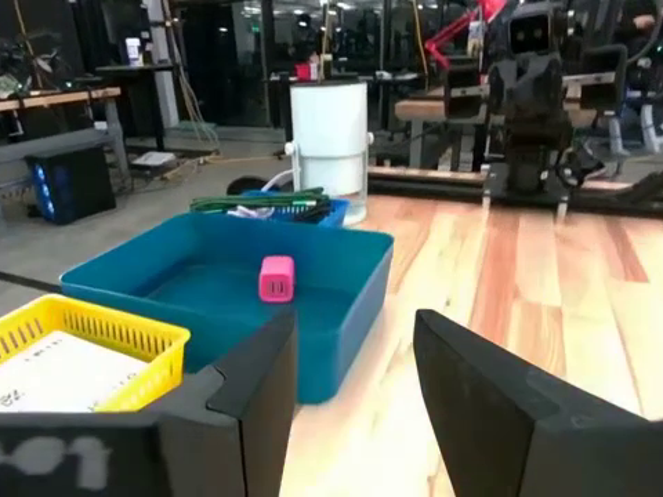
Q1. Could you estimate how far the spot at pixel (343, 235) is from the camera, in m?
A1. about 0.458 meters

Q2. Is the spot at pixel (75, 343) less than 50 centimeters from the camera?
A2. yes

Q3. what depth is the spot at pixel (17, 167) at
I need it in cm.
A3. about 313.6 centimeters

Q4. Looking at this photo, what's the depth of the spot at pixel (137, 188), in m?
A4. about 3.900 meters

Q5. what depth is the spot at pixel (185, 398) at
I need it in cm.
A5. about 6.4 centimeters

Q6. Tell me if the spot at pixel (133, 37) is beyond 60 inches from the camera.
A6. yes

